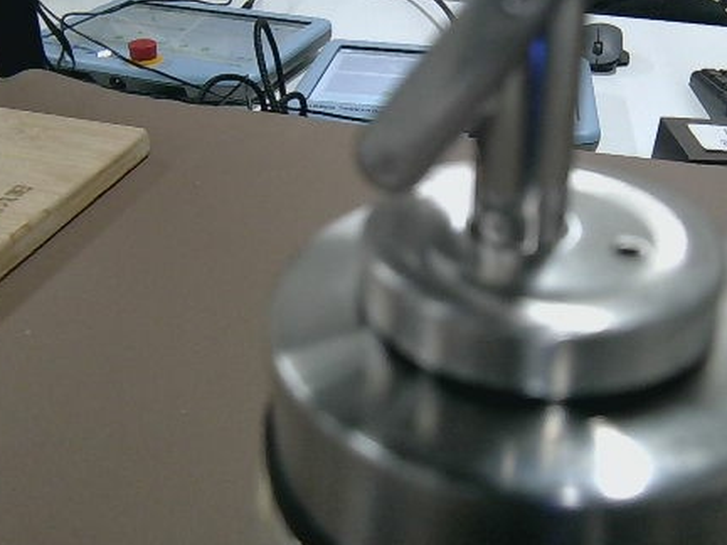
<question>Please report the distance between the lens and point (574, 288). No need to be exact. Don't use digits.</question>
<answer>thirteen centimetres</answer>
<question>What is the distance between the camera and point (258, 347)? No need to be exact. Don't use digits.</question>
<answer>thirty-three centimetres</answer>
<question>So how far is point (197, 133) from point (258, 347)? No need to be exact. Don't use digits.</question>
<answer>twenty-two centimetres</answer>
